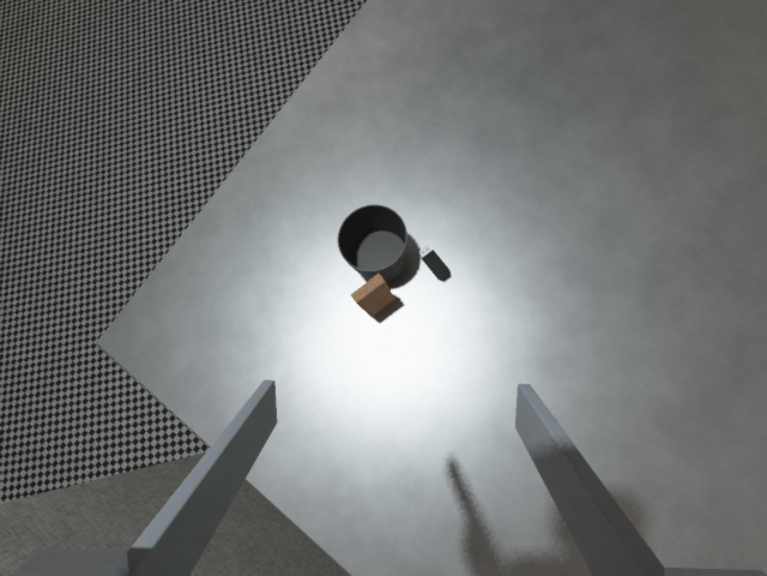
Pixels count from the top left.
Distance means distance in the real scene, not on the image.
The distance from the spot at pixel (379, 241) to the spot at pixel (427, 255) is 0.06 m.
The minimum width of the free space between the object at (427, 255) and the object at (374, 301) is 0.05 m.
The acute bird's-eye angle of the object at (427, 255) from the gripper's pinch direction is 53 deg.
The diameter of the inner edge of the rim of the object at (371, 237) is 0.07 m.
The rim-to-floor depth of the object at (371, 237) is 0.06 m.
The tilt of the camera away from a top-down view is 16 deg.
